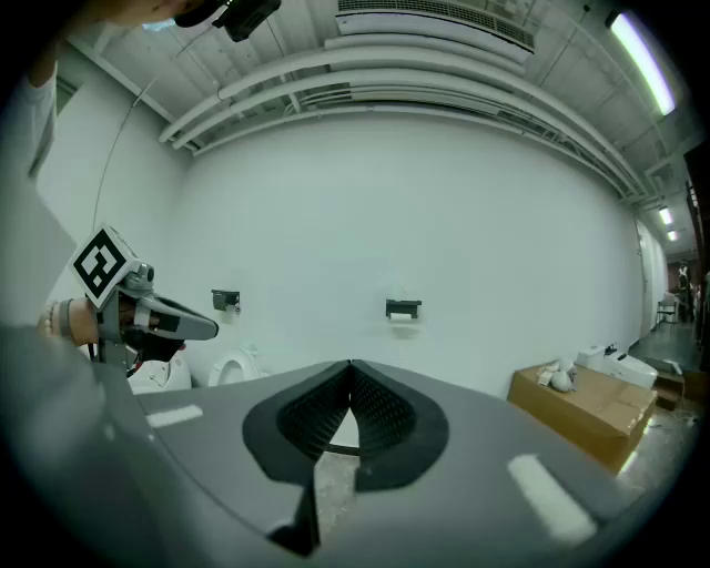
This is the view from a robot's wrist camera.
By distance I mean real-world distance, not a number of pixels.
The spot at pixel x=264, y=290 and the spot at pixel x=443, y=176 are 53.4 in apart.
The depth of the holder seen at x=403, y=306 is 33.9 in.
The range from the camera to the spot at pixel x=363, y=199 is 37.5 in.
